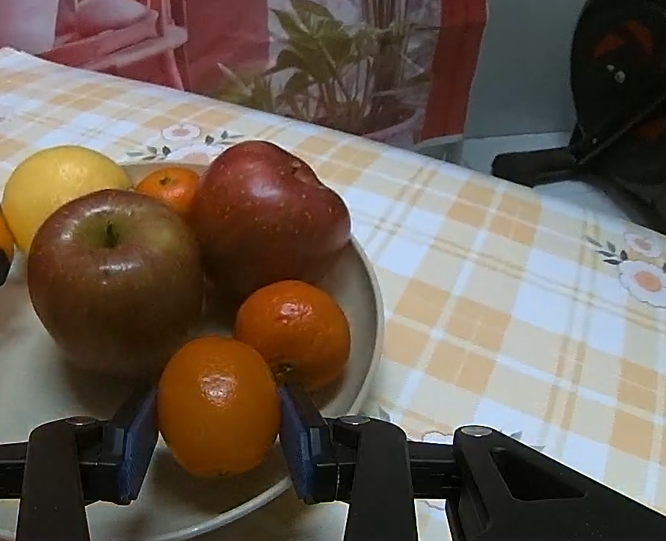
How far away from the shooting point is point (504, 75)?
1.306 meters

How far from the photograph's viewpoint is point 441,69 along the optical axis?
2.823 feet

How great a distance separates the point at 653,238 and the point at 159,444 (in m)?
0.294

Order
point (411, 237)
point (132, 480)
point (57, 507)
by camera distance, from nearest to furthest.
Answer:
1. point (57, 507)
2. point (132, 480)
3. point (411, 237)

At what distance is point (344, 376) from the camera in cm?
18.6

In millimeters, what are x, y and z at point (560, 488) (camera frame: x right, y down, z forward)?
(36, 33, 77)

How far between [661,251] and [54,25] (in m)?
0.627

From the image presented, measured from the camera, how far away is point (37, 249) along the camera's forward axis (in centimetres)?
17.0

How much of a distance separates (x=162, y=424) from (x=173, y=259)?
5.8 centimetres

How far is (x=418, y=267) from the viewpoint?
261mm

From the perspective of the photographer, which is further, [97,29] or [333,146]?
[97,29]

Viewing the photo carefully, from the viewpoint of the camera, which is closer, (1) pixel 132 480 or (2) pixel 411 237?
(1) pixel 132 480

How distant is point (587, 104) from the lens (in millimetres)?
1196

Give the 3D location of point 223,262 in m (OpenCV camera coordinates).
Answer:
(-0.039, -0.003, 0.196)

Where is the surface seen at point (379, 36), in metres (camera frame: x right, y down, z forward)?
(0.079, -0.340, 0.772)

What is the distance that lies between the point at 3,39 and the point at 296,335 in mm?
564

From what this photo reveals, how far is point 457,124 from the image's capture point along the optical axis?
969 millimetres

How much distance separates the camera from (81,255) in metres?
0.164

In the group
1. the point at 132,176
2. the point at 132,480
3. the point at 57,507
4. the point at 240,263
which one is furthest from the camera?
the point at 132,176

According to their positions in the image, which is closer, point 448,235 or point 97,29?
point 448,235

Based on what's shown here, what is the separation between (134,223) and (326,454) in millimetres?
107

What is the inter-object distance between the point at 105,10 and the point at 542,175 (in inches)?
40.46

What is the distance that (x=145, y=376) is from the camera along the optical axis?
17.8 cm
